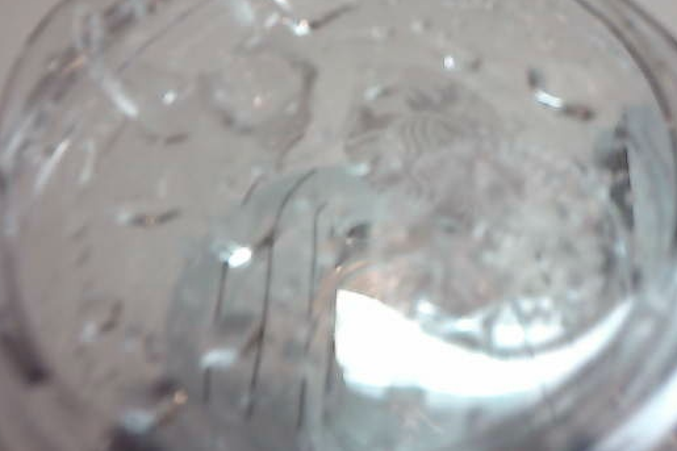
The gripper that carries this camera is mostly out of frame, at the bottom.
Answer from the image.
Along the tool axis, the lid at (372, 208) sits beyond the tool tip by 0.102 metres.
